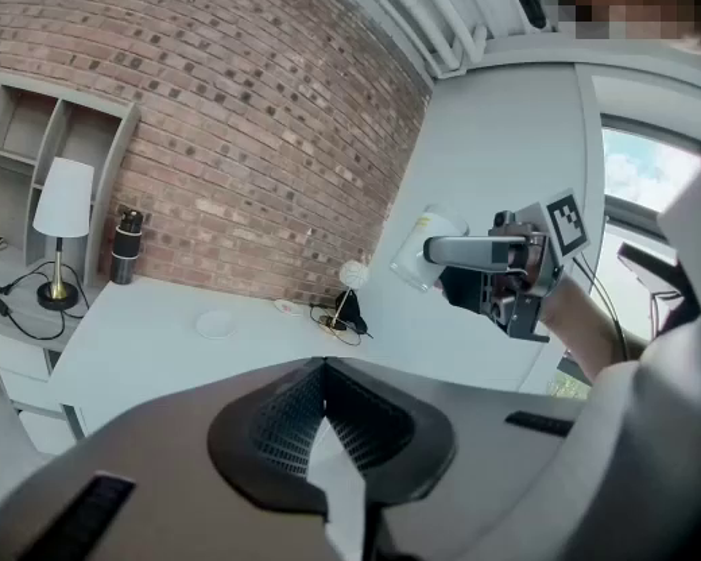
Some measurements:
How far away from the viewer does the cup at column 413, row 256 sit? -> about 20.5 centimetres
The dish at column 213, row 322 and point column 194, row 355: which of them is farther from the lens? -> the dish at column 213, row 322
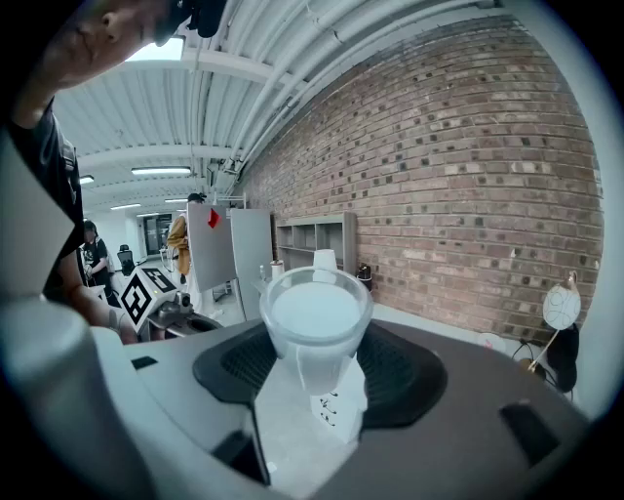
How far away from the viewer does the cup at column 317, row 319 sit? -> about 7.7 centimetres
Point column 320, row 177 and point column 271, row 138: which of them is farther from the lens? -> point column 271, row 138
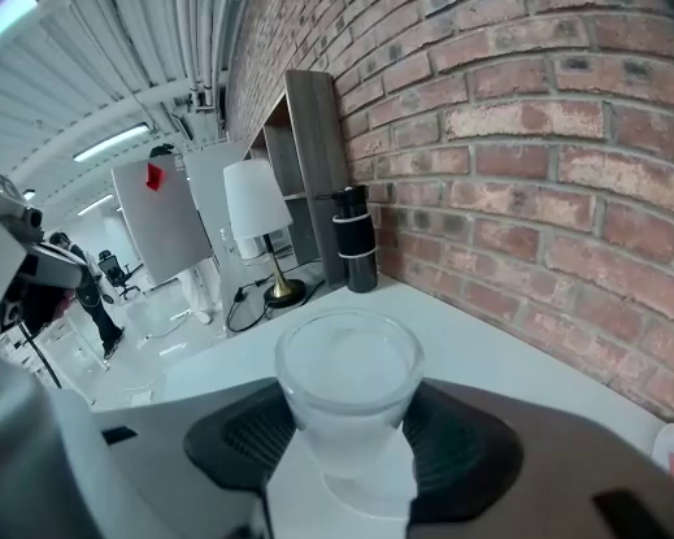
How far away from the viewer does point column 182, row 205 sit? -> about 123.4 centimetres
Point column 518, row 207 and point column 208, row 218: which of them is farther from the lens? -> point column 208, row 218
